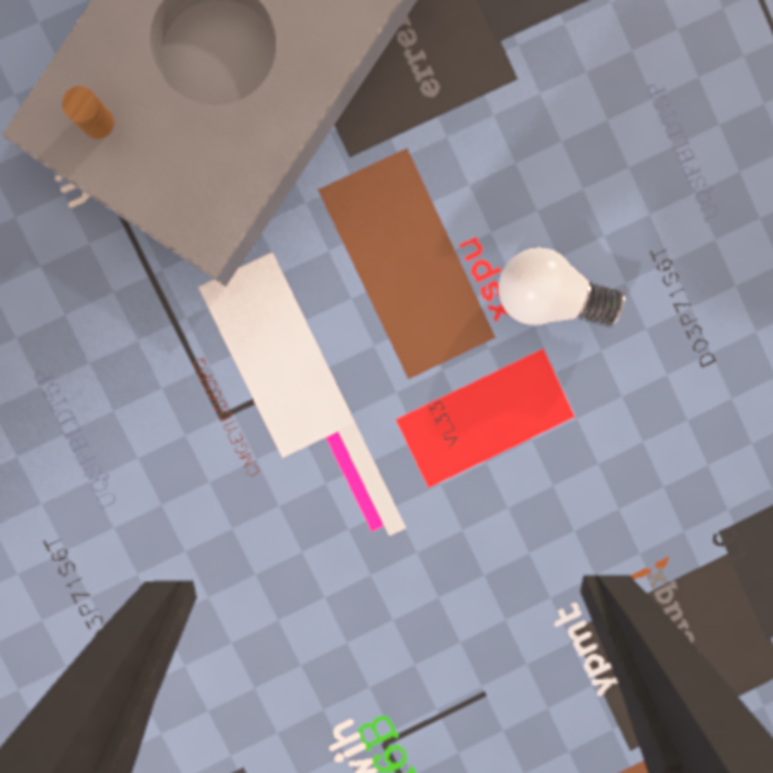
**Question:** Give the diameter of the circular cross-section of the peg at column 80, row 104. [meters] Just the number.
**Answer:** 0.010

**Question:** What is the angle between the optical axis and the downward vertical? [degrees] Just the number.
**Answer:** 3

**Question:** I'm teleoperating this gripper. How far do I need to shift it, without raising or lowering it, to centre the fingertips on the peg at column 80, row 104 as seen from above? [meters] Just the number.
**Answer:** 0.142

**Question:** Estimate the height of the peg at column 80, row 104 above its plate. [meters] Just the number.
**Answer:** 0.010

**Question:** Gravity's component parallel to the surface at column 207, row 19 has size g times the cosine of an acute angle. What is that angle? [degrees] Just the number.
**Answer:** 90

